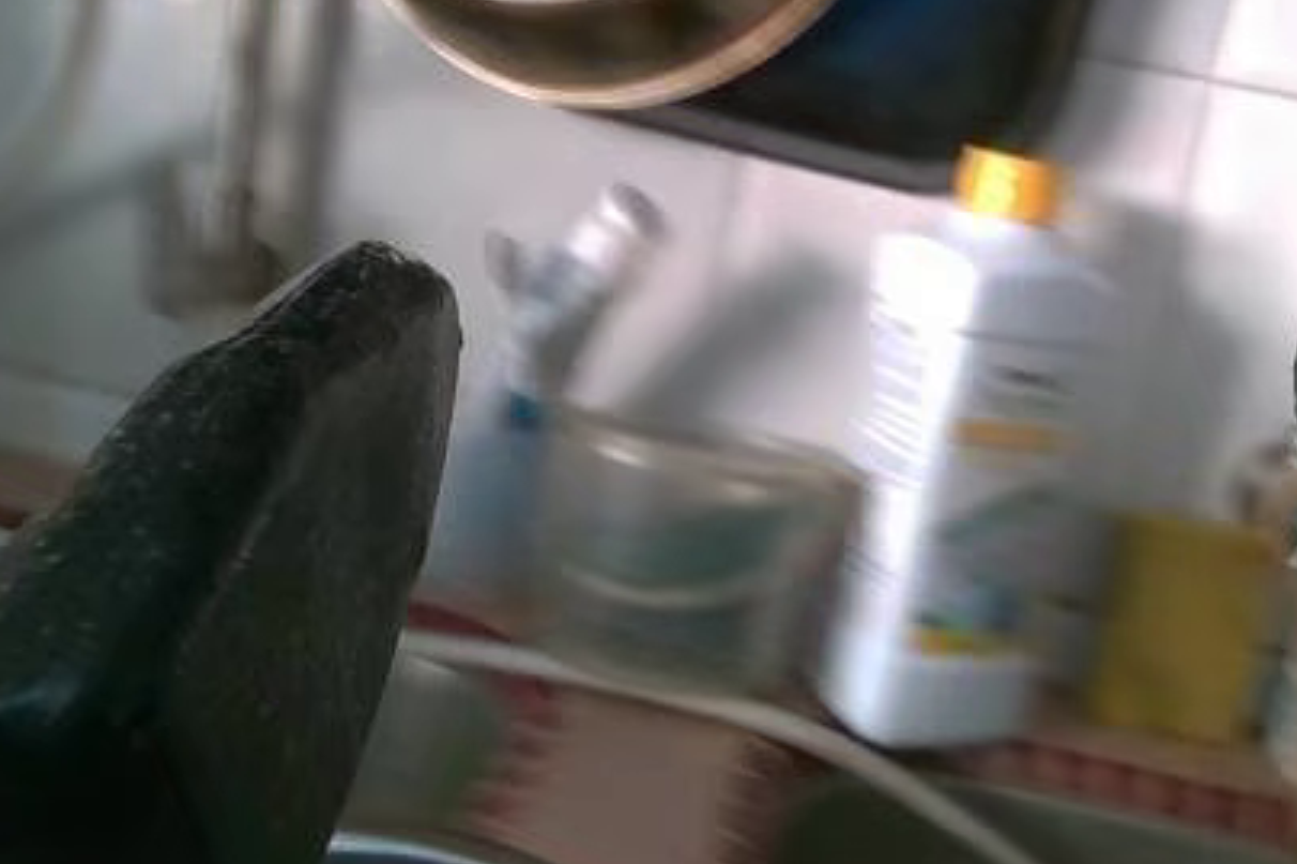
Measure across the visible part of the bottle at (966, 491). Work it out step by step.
Real size ~ 22.6 cm
Endpoints: (933, 745), (1010, 155)
Apparent size = sqrt((1010 - 933)**2 + (745 - 155)**2) = 595 px
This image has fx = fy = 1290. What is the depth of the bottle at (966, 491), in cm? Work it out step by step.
Depth = focal length * real size / apparent size = 1290 * 22.6 / 595 = 49.0 cm
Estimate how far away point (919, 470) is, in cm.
48.5
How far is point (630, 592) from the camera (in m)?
0.468
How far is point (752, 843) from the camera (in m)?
0.412
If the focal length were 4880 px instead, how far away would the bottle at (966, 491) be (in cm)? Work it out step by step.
Depth = focal length * real size / apparent size = 4880 * 22.6 / 595 = 185.4 cm
